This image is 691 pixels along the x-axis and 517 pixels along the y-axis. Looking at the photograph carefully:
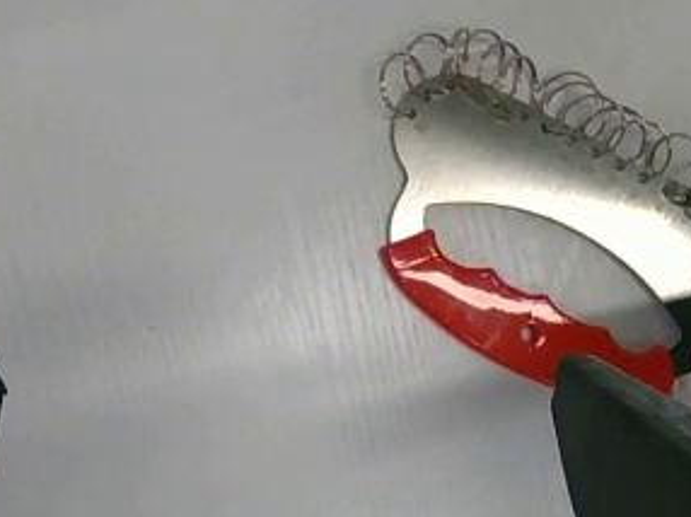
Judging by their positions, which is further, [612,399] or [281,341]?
[281,341]

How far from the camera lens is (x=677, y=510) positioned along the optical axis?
10.7 cm

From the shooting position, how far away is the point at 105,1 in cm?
32.8

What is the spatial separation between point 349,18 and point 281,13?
2.4 cm

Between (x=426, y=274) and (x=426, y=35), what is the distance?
0.09 metres

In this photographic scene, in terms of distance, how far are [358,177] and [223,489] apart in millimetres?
118

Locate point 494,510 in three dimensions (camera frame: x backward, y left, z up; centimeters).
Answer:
(-33.7, -5.2, -8.9)

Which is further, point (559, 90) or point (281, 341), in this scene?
point (559, 90)

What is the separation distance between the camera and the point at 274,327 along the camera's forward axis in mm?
330

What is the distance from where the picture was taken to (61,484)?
0.32 metres

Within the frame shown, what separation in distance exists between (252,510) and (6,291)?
0.11 meters

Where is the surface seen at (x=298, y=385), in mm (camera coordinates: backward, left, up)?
(-329, 17, -44)

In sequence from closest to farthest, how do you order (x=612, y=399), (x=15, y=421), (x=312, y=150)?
(x=612, y=399)
(x=15, y=421)
(x=312, y=150)

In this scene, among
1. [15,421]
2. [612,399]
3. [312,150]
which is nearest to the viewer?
[612,399]

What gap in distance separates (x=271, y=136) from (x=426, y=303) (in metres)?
0.08

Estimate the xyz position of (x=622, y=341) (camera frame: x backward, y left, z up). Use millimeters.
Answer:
(-348, -99, -30)

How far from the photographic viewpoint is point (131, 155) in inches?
12.84

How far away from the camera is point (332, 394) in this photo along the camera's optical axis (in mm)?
331

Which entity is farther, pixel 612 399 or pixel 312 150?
pixel 312 150

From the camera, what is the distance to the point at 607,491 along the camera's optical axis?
0.13m

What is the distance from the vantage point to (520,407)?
341 millimetres

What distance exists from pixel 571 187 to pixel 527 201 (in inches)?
0.68

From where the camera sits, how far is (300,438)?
1.077 feet
